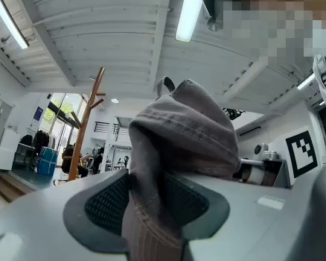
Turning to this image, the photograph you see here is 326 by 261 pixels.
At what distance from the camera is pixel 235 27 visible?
1.142 m

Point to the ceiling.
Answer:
[92,4]

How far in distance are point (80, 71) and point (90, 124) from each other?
5.743 m

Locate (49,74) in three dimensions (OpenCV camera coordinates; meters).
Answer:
(-2.866, -1.336, 1.766)

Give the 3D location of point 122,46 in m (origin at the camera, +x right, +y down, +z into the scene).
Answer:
(-0.639, -1.381, 1.462)

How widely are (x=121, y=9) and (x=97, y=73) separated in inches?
58.58

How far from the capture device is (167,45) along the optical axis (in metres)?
1.522

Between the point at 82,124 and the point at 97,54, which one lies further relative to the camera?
the point at 97,54

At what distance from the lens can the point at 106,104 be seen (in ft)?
22.044

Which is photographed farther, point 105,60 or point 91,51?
point 105,60

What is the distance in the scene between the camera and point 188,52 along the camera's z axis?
1.649m

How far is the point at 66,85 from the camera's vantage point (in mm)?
2002

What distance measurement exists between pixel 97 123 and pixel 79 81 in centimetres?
600.4

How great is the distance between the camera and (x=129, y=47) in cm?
149.0

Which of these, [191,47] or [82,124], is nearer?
[82,124]

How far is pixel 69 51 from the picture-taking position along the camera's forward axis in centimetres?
131.5

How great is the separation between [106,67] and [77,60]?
61.7cm

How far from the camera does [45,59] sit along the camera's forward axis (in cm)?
133.4
